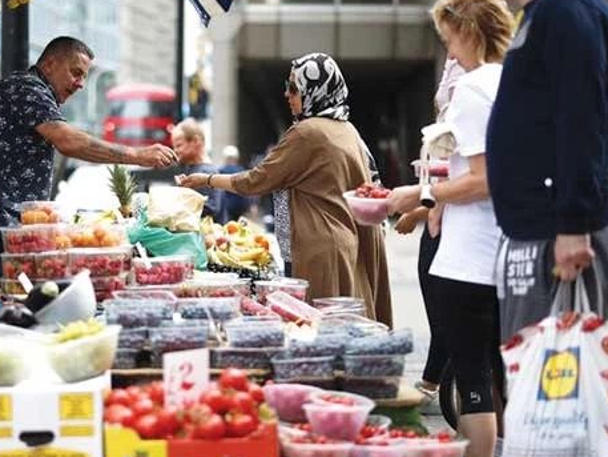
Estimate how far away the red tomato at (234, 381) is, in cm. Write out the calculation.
Edges: (218, 381), (249, 381)
Real size ~ 10.7 cm
Size in pixels = 249 - 218 = 31 px
Focal length ~ 1310 px
Depth = focal length * real size / size in pixels = 1310 * 10.7 / 31 = 452.2 cm
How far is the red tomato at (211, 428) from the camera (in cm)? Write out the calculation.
Edges: (193, 427), (225, 427)
Real size ~ 10.1 cm
Size in pixels = 225 - 193 = 32 px
Depth = focal length * real size / size in pixels = 1310 * 10.1 / 32 = 413.5 cm
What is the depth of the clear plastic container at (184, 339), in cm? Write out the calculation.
Edges: (149, 342), (211, 332)
Real size ~ 23.2 cm
Size in pixels = sqrt((211 - 149)**2 + (342 - 332)**2) = 63 px
Depth = focal length * real size / size in pixels = 1310 * 23.2 / 63 = 482.4 cm
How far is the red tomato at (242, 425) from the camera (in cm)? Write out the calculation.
Edges: (225, 425), (258, 425)
Real size ~ 10.3 cm
Size in pixels = 258 - 225 = 33 px
Depth = focal length * real size / size in pixels = 1310 * 10.3 / 33 = 408.9 cm
